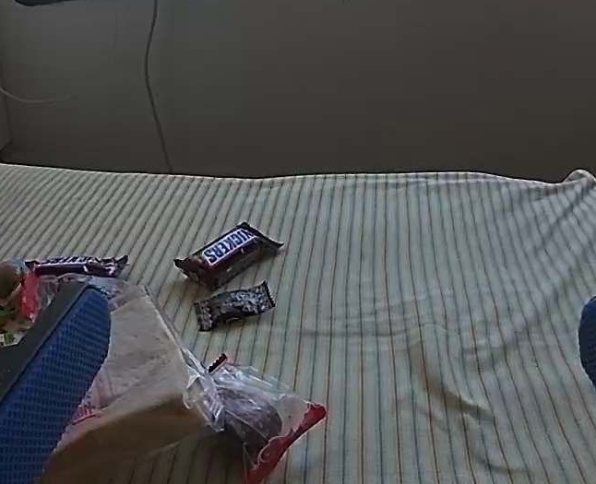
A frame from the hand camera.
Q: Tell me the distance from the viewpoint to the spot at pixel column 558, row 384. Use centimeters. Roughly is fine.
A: 30
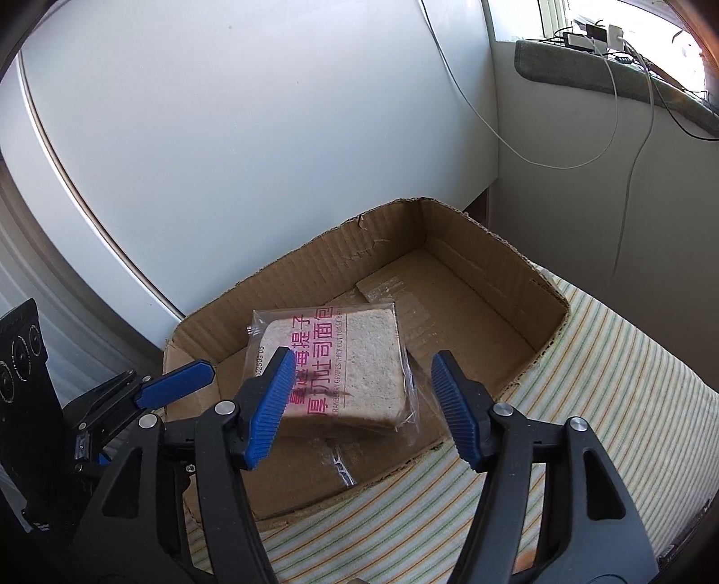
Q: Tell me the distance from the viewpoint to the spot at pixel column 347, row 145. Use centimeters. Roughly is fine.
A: 27
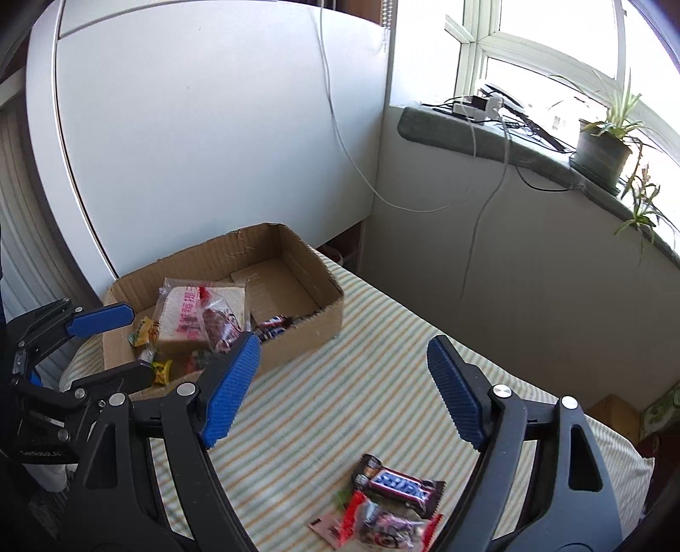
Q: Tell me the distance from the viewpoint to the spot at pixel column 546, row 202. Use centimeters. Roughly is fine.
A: 39
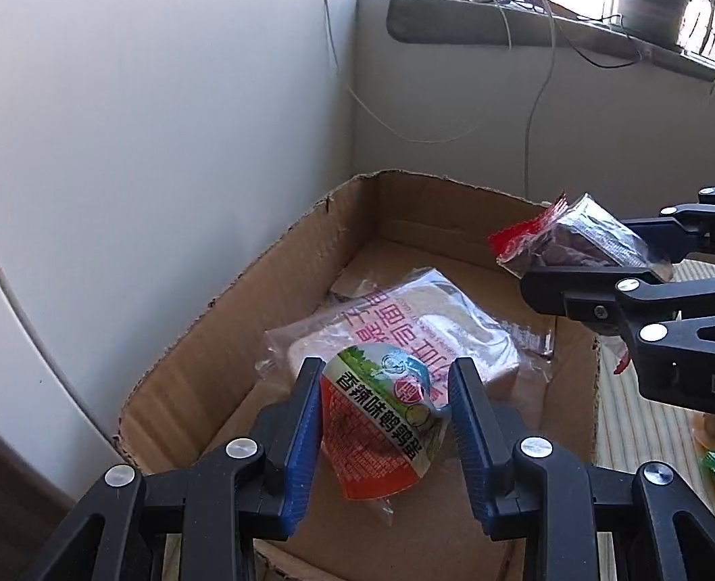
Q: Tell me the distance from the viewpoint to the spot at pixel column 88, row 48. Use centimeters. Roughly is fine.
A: 12
